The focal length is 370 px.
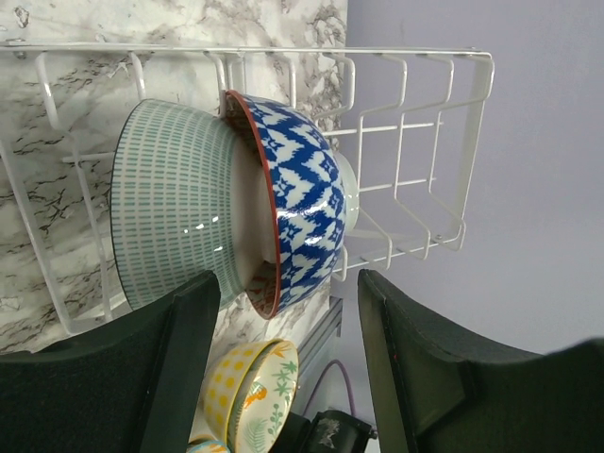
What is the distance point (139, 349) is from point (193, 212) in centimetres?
6.9

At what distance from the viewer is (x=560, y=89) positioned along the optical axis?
19.33 inches

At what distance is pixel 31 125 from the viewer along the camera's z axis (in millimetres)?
188

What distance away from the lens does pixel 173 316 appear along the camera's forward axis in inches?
3.84

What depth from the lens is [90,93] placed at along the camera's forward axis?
0.213 meters

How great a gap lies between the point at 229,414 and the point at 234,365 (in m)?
0.042

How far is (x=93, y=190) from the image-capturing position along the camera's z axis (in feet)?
0.741

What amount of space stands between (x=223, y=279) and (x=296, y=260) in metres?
0.032

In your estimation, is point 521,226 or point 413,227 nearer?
point 521,226

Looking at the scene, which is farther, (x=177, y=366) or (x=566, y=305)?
(x=566, y=305)

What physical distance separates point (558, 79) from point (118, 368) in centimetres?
60.6

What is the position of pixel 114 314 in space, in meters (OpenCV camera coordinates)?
(-0.132, 0.058, 0.255)

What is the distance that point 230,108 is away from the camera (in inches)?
6.94

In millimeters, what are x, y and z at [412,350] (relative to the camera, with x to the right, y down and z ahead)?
(22, 25, 77)

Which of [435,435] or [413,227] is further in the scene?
[413,227]

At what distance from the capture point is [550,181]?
0.529 metres

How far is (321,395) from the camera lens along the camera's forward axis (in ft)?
2.493

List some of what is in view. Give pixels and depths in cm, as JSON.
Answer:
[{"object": "blue-and-white bowl", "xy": [302, 198], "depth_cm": 14.8}, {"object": "green-striped bowl", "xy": [175, 208], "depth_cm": 13.6}]
